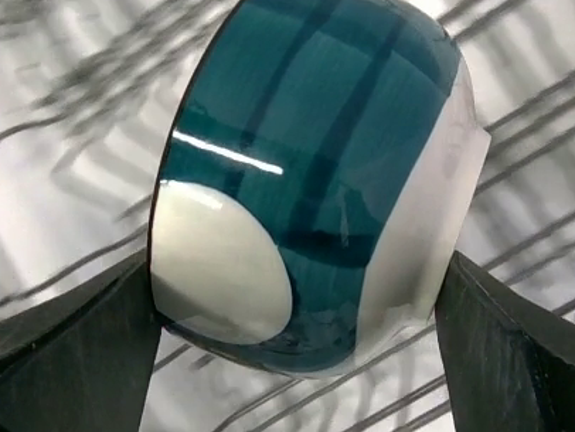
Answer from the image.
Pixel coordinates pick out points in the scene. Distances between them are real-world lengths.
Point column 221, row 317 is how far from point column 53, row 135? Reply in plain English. Point column 53, row 135 and point column 221, row 317 are 33.2 cm apart.
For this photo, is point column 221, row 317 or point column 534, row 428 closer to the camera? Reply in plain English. Comparing point column 221, row 317 with point column 534, row 428, the nearer to the camera is point column 534, row 428.
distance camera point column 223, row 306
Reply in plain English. The camera sees point column 223, row 306 at a depth of 12.5 cm.
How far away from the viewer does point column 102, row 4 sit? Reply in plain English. Point column 102, row 4 sits 38.7 cm from the camera.
